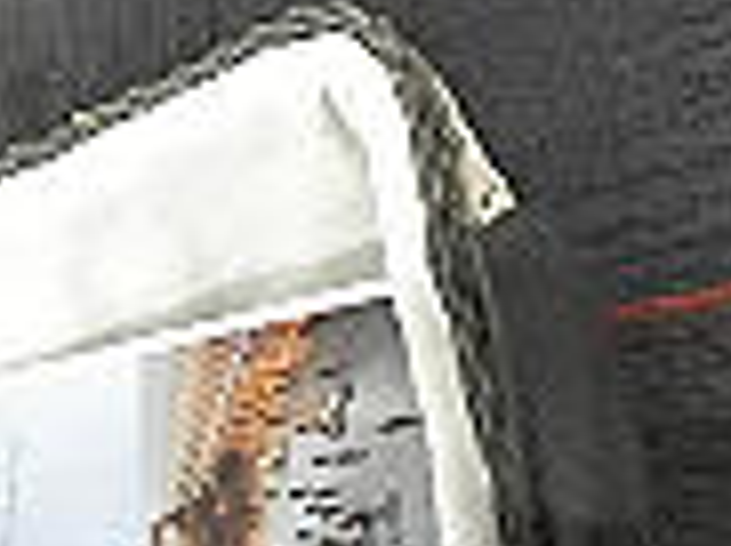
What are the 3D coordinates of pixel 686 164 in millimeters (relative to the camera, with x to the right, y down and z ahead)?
(160, -54, 334)

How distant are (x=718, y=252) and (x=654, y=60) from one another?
0.360 ft

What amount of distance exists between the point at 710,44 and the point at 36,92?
1.682ft

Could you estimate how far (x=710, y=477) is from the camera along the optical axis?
301mm

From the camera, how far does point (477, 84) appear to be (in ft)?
1.315

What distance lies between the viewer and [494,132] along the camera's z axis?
389mm

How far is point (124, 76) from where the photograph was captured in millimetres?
549

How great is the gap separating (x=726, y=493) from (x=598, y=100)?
20.5 cm

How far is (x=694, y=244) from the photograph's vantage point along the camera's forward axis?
32.5 centimetres

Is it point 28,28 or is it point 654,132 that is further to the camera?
point 28,28

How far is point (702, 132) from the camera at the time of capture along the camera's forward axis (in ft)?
1.095

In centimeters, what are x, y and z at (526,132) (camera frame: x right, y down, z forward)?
(8.9, -7.8, 38.0)

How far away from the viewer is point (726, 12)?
340 mm

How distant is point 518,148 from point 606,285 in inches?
3.62

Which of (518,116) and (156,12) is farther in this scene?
(156,12)

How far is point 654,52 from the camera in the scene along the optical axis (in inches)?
13.93

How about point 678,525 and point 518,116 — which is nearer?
point 678,525

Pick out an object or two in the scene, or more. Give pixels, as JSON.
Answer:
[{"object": "magazine", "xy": [148, 493]}]
